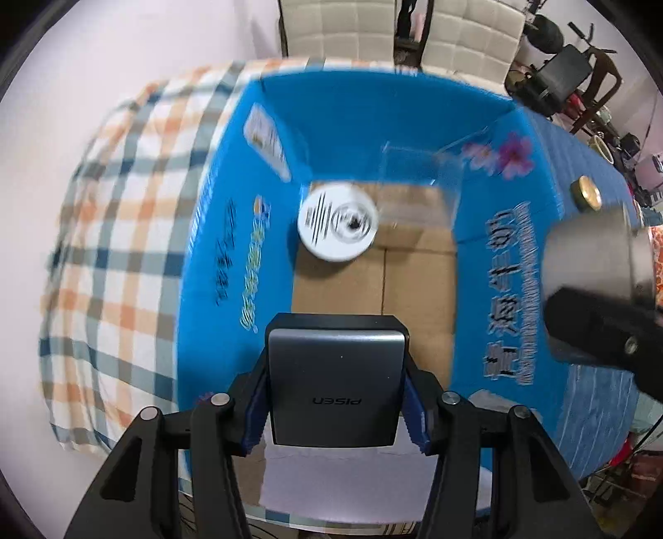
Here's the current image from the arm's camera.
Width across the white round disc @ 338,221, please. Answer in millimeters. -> 70 millimeters
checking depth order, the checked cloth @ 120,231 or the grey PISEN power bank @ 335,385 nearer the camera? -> The grey PISEN power bank
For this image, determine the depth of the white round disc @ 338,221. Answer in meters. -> 0.212 meters
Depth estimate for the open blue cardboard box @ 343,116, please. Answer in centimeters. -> 20.0 centimeters
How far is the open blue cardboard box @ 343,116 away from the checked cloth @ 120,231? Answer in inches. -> 13.1 inches
